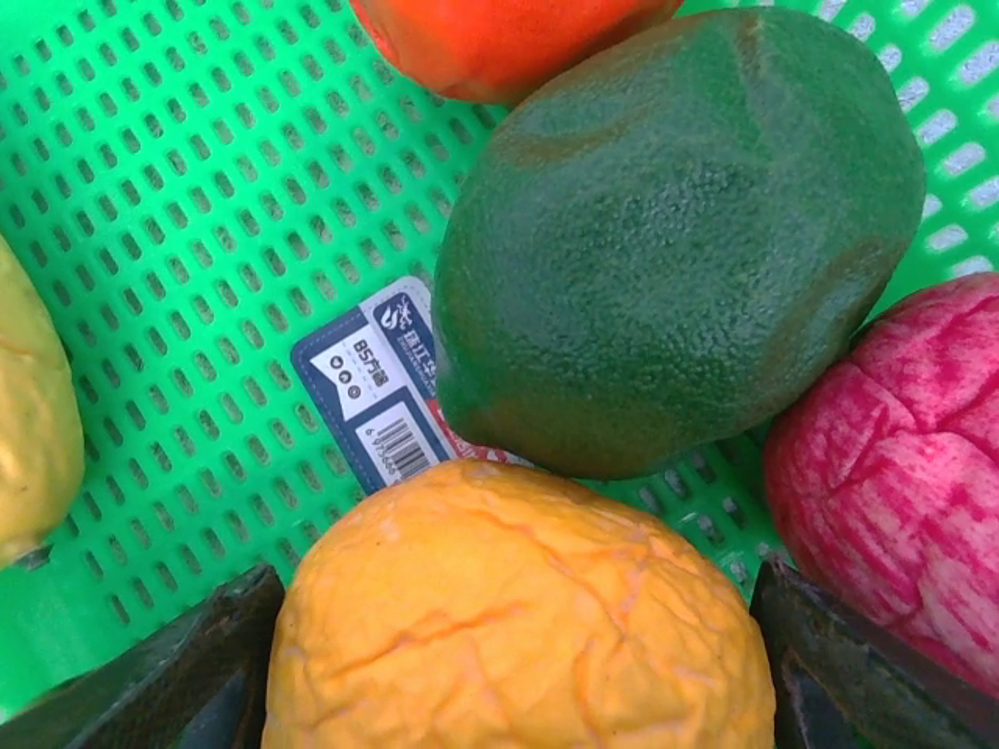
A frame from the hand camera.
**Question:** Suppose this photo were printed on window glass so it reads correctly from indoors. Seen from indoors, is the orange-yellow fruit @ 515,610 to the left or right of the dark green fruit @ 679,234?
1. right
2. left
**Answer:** 2.

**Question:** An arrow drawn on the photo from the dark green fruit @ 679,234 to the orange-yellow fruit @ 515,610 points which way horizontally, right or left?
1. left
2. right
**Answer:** 1.

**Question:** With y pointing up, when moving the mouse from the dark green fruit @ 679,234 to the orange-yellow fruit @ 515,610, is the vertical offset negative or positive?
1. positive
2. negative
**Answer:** 2.

